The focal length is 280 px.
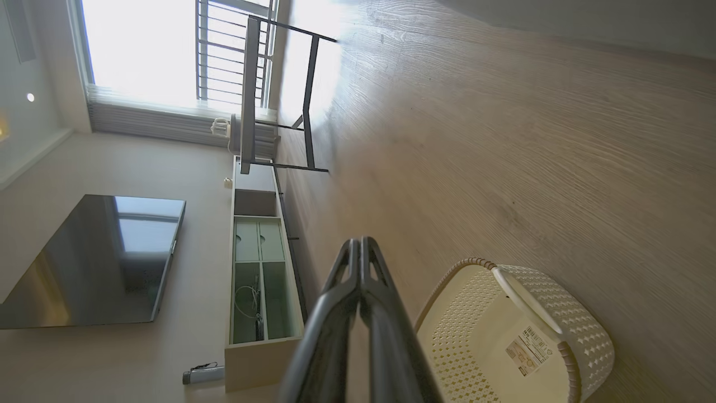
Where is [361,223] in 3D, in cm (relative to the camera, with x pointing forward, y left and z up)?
(112.4, -1.3, -9.6)

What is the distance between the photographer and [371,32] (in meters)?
1.13

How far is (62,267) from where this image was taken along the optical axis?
1502 millimetres

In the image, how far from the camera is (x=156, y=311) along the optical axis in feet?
4.86

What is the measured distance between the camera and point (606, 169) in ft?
1.25

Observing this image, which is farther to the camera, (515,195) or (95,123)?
(95,123)

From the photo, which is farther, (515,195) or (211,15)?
(211,15)

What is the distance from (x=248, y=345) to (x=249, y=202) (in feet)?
3.98

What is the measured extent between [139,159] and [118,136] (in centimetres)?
53.4

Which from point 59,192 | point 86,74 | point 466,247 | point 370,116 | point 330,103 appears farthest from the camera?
point 86,74

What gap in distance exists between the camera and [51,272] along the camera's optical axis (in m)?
1.46

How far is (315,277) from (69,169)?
2413 millimetres

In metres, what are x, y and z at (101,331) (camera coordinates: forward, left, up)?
(1.384, 1.346, -0.687)

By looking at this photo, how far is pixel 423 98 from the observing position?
784 millimetres

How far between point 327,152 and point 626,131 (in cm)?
134.1

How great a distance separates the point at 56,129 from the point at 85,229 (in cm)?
177.7

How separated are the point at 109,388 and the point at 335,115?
1.71m

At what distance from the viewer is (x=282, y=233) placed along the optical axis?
1.86 meters

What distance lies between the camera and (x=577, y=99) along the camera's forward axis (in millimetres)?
418

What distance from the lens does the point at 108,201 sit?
2007 millimetres

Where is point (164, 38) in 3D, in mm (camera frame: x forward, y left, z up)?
(2758, 1992, 1660)

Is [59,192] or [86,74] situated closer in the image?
[59,192]

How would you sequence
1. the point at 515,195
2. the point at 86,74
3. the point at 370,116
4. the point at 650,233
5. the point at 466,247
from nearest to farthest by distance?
the point at 650,233 < the point at 515,195 < the point at 466,247 < the point at 370,116 < the point at 86,74
